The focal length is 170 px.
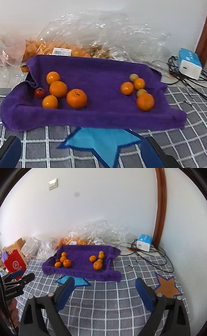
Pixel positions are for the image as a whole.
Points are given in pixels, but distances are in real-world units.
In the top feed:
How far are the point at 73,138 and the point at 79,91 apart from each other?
9.8cm

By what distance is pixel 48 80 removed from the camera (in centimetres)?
36.9

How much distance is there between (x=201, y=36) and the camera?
0.669 m

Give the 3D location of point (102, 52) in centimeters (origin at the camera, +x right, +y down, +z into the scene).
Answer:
(-0.2, -9.5, 50.0)

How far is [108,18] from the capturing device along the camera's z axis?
0.535 metres

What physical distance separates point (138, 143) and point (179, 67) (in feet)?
1.264

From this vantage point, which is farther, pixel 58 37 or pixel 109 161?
pixel 58 37

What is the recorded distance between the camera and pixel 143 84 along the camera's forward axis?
0.422 meters

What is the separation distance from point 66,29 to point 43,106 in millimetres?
290

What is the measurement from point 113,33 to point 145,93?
25.6 cm

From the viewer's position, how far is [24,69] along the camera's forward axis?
1.214ft

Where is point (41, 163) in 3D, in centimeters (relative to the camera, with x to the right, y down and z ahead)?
(-9.9, 13.2, 23.3)

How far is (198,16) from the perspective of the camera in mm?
610

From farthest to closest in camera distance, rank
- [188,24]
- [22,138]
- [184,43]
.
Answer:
[184,43]
[188,24]
[22,138]

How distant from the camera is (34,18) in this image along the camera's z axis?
0.495 m

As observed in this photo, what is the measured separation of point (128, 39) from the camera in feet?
1.752

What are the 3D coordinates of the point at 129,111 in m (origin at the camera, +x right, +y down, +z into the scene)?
(0.060, 0.062, 0.363)

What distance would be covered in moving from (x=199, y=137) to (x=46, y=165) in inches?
13.52

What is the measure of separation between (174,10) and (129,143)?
0.556 meters

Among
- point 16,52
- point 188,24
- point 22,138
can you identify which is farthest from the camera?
point 188,24

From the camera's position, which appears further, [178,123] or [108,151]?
[178,123]

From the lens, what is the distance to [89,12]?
1.675 feet
